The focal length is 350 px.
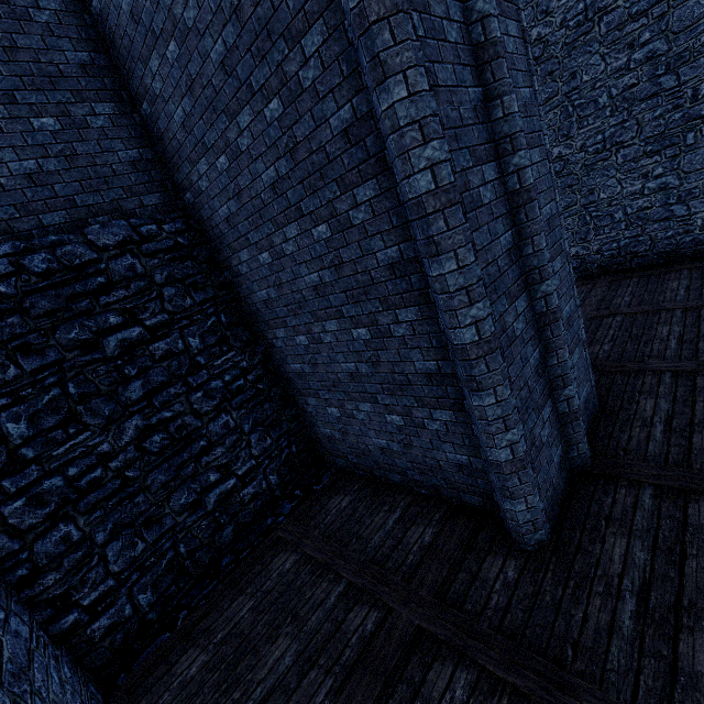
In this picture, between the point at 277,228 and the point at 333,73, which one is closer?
the point at 333,73

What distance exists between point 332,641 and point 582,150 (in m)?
14.4

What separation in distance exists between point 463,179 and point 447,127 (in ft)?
1.55

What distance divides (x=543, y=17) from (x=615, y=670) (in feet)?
49.6

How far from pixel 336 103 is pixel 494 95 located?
168cm

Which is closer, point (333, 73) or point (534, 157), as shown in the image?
point (333, 73)

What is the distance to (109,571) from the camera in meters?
5.05

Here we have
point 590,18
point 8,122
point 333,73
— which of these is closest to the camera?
point 333,73

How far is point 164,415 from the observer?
5.79 meters

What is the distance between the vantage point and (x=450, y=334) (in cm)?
367

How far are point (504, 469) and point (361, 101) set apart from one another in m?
4.21

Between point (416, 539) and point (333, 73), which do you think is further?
point (416, 539)

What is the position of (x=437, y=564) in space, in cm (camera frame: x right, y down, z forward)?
(113, 281, 465)

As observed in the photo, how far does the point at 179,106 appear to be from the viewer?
5.38m

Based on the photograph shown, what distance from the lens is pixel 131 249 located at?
5.82 meters

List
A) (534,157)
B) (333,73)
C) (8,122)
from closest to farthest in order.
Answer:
(333,73) → (534,157) → (8,122)

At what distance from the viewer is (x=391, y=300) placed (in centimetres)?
446

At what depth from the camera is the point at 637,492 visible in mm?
4590

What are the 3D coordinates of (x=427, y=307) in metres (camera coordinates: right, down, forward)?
(0.89, -0.53, 4.15)

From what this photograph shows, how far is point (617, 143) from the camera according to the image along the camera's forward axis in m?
10.7

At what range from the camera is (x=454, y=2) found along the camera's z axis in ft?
11.0

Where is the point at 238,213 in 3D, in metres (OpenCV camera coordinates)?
(-1.84, -2.23, 5.70)

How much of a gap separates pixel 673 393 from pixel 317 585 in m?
6.55
